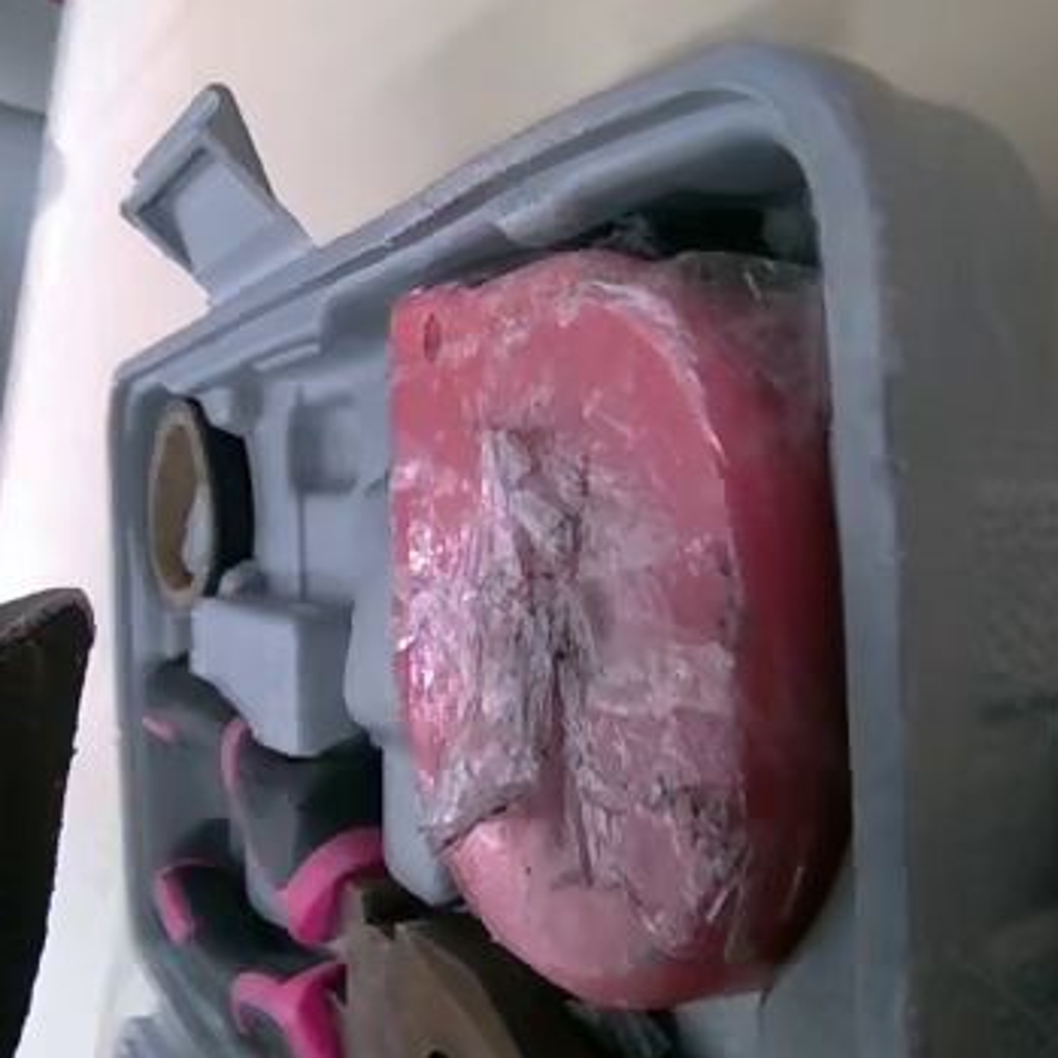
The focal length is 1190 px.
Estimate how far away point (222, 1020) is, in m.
0.169
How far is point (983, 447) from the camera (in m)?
0.065
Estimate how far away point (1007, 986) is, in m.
0.067
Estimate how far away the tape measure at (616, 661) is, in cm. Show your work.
Actual size ≈ 5.2 cm
Opposite edges: (602, 252), (629, 1003)
Size in pixels = √((629 − 602)² + (1003 − 252)²) = 751 px
Depth = focal length × actual size / size in pixels = 1190 × 5.2 / 751 = 8.2 cm
